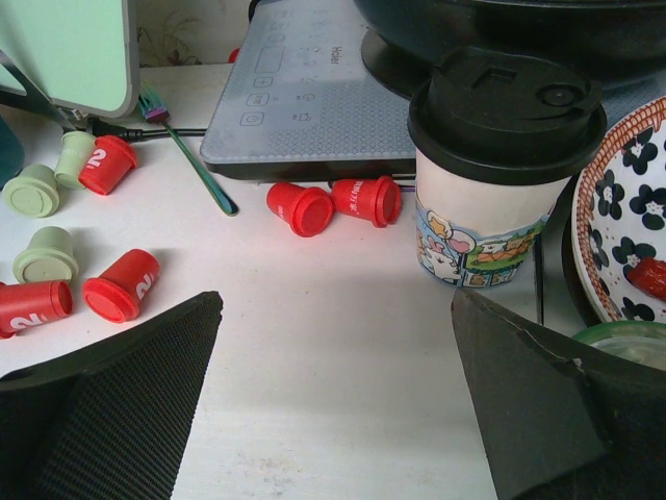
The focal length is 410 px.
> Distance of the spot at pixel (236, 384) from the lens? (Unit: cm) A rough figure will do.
approximately 23 centimetres
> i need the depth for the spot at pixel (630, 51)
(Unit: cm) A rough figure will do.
approximately 21 centimetres
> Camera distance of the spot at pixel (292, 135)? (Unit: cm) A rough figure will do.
approximately 29 centimetres
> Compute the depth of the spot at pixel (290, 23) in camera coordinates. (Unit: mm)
approximately 402 millimetres
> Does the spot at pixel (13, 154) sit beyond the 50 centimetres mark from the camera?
nope
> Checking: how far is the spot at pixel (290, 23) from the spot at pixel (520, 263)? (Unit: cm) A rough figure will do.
approximately 32 centimetres
